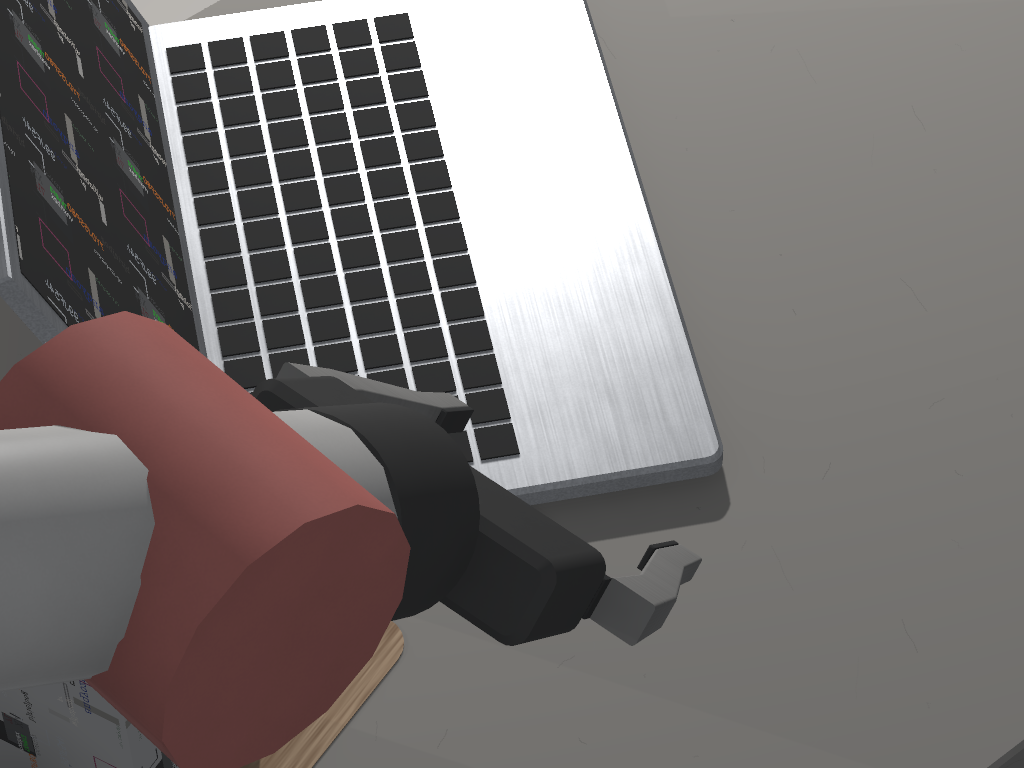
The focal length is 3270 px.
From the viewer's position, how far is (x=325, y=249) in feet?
4.583

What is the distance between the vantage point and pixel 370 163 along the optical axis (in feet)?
4.690

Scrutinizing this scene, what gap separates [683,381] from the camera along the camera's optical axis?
1348 millimetres

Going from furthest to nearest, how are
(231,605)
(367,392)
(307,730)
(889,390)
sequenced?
(889,390), (307,730), (367,392), (231,605)

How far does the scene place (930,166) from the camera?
1441 millimetres

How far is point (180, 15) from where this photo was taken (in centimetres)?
283.9

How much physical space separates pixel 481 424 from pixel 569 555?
0.348m

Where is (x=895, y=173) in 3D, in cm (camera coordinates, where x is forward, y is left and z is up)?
(143.9, -16.9, 9.3)

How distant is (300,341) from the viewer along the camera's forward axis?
136.4 centimetres

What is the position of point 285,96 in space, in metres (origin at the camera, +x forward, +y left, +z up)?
(1.457, 0.101, 0.128)

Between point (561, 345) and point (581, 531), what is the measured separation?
8.9cm

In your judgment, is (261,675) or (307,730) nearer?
(261,675)

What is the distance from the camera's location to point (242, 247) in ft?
4.593

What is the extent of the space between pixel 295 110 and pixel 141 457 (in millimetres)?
632

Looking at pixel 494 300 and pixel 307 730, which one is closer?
pixel 307 730

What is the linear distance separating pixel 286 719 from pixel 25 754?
35.6cm

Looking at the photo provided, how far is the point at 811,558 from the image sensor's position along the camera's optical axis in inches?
51.33
